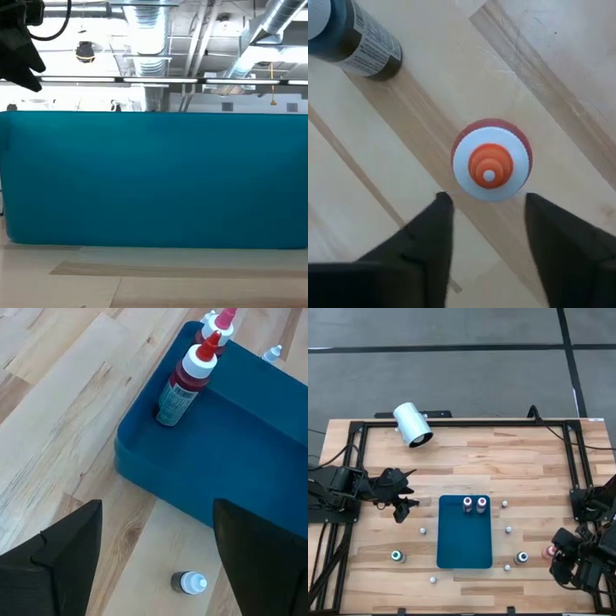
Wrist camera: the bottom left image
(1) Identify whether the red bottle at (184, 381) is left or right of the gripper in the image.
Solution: right
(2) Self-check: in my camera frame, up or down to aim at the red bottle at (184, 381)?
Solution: up
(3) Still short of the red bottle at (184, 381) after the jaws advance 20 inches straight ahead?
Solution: nope
